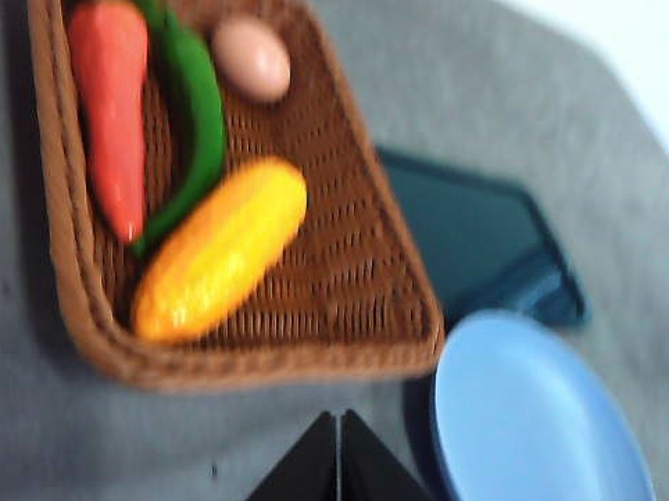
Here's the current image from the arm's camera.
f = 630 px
Question: State the up/down offset of the green pepper from the gripper's pointing line in the tool frame. Round it.
Answer: 3 cm up

Question: State the up/down offset of the pale pinkish egg from the gripper's pointing line in the tool frame. Round it.
Answer: 6 cm up

Question: State the up/down offset of the red-orange carrot from the gripper's pointing line in the tool frame. Round it.
Answer: 5 cm up

Question: What lateral offset separates the orange-yellow corn from the gripper's fingertips? Round it.
Answer: 6 cm left

Question: How far across, left or right, is the green pepper from the jaws? Round it.
Answer: 8 cm left

Question: Could you work out how far sideways the hand needs to shift to line up with the red-orange carrot? Round it.
Answer: 12 cm left

Question: How far ahead along the tool axis is the red-orange carrot from the TCP? Round it.
Answer: 23 cm

Question: State the distance between the gripper fingertips and the brown wicker basket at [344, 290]. Round it.
Answer: 25 cm

